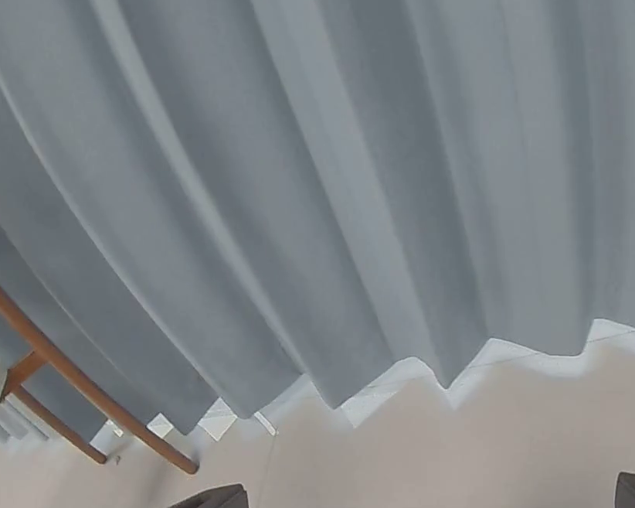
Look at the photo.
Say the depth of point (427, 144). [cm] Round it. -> 48 cm
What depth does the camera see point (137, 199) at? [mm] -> 608 mm
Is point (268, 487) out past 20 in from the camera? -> yes
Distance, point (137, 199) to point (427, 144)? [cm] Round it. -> 43 cm
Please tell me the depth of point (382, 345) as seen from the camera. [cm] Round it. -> 70 cm
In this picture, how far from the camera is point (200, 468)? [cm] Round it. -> 78 cm
